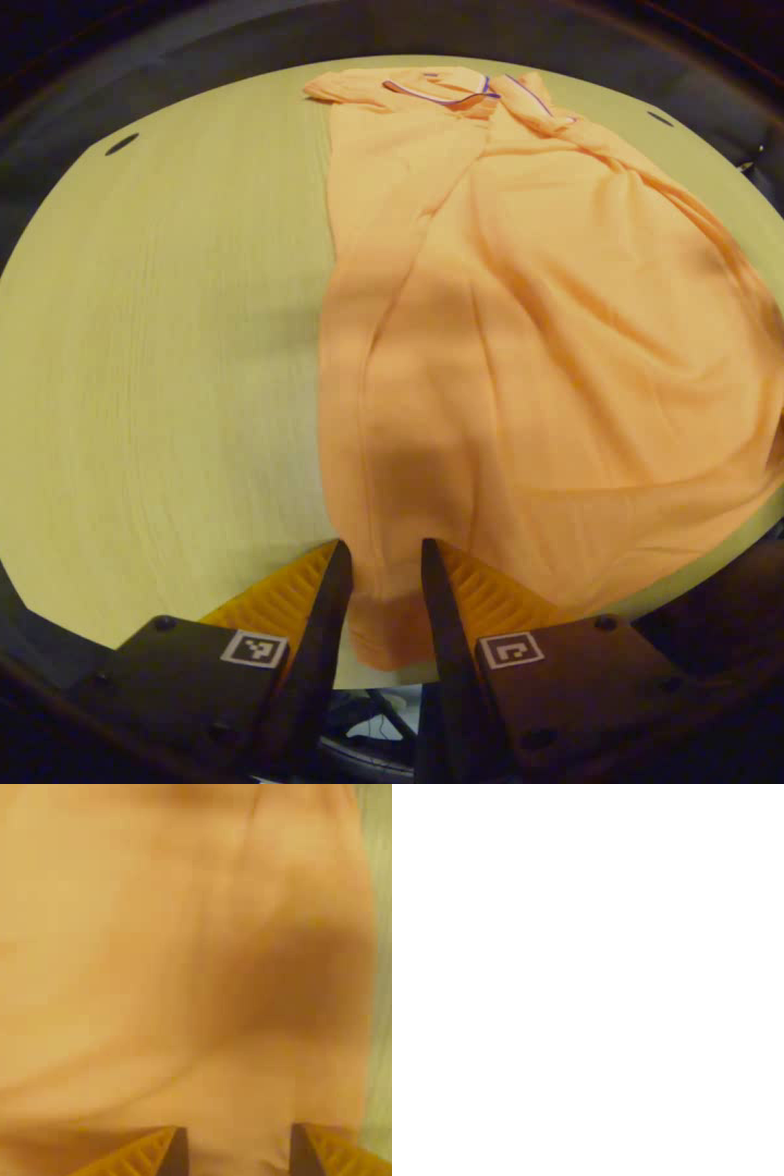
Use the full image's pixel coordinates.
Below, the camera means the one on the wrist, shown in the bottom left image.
Input: Estimate depth: the shirt located at x=54, y=867. (Unit: inches)
Output: 5.0 in.
Input: Would the spot at pixel x=386, y=891 be more than 11 in from the camera in this shot? (yes/no)
Output: No.
Input: distance from camera to the spot at pixel x=228, y=894, in inches?
Output: 5.0 in.
Input: Q: distance between the spot at pixel x=386, y=891 and the spot at pixel x=43, y=1076, in inches?
Output: 5.4 in.
Input: Can you tell how far the spot at pixel x=324, y=1147 is from the camera, in inches?
Output: 4.7 in.
Input: Find out if the spot at pixel x=144, y=1141 is farther than 3 in from the camera
(yes/no)
Output: Yes.
Input: Estimate depth: the spot at pixel x=34, y=1120. (Unit: inches)
Output: 5.3 in.
